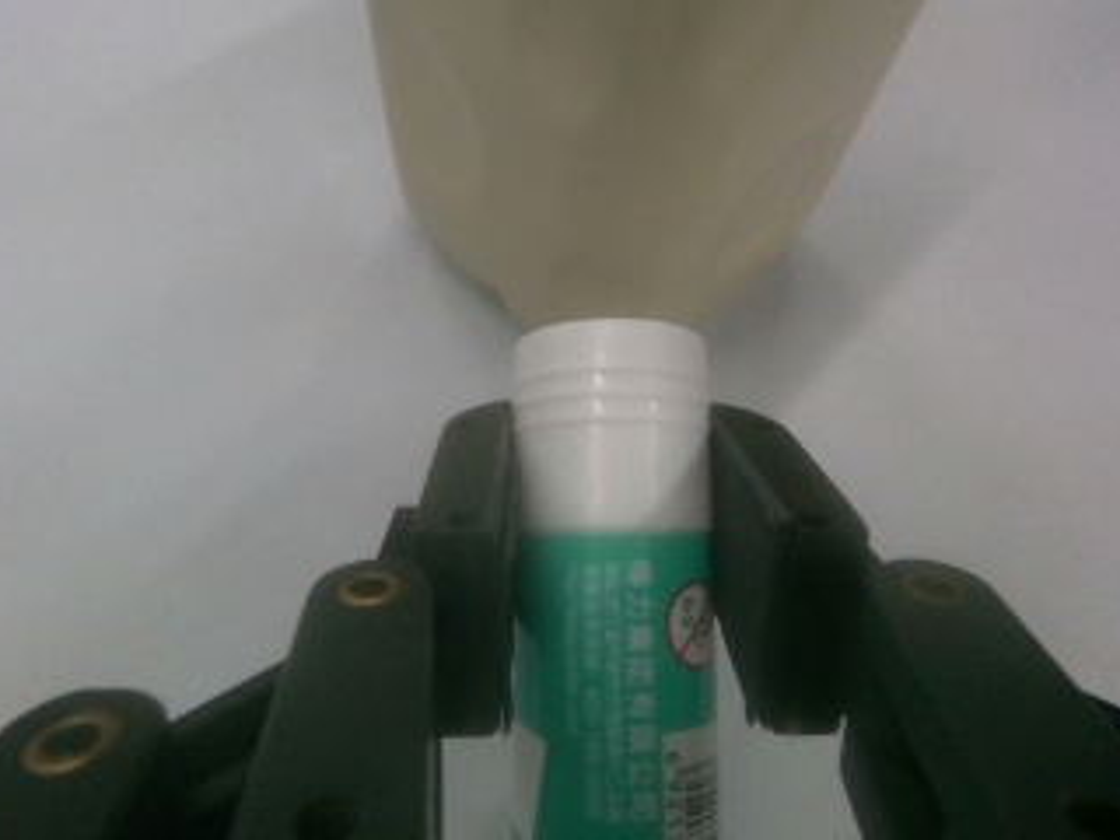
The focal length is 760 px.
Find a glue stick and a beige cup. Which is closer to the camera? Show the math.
Glue stick: at (614, 673), depth ≈ 7.5 cm
Beige cup: at (621, 131), depth ≈ 10.8 cm
Depths: 7.5 < 10.8
Closer: glue stick
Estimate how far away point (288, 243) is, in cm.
18.5
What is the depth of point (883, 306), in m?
0.185
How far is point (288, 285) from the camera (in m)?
0.179
